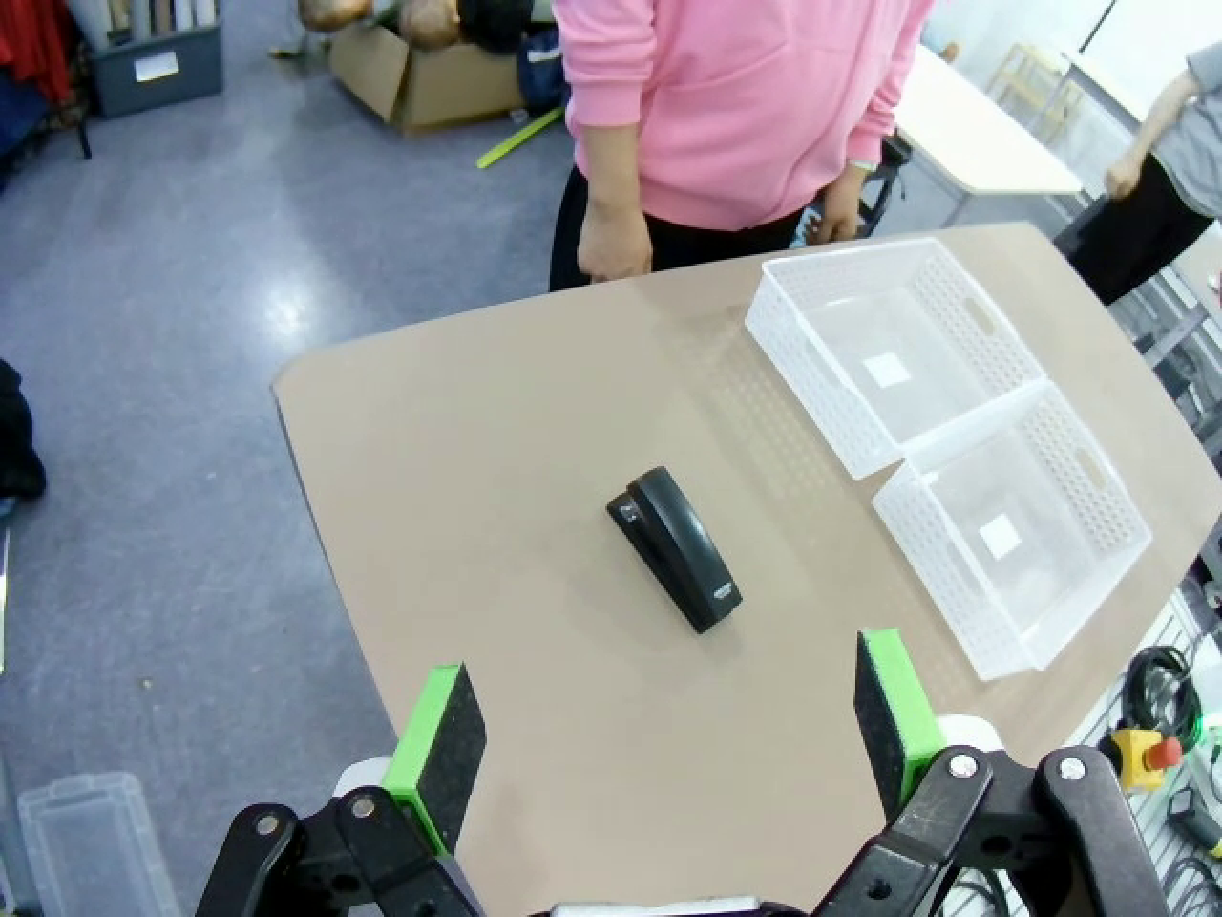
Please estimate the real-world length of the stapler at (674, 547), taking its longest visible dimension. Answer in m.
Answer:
approximately 0.114 m
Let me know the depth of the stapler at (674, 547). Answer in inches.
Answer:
approximately 18.3 in
